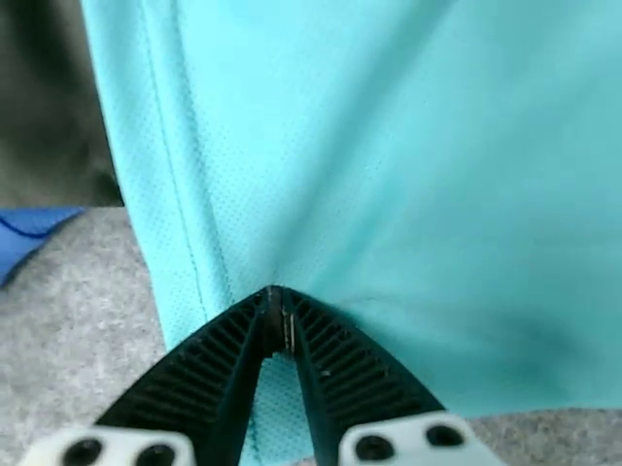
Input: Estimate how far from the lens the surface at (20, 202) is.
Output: From the viewpoint of this photo, the surface at (20, 202) is 10 cm away.
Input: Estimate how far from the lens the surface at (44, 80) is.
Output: From the viewpoint of this photo, the surface at (44, 80) is 10 cm away.
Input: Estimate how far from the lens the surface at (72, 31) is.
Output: From the viewpoint of this photo, the surface at (72, 31) is 10 cm away.
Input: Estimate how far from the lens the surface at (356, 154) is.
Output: From the viewpoint of this photo, the surface at (356, 154) is 11 cm away.
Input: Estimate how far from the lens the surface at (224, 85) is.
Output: From the viewpoint of this photo, the surface at (224, 85) is 11 cm away.
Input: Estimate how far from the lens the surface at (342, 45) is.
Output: From the viewpoint of this photo, the surface at (342, 45) is 11 cm away.
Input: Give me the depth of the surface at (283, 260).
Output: The camera is separated from the surface at (283, 260) by 12 cm.
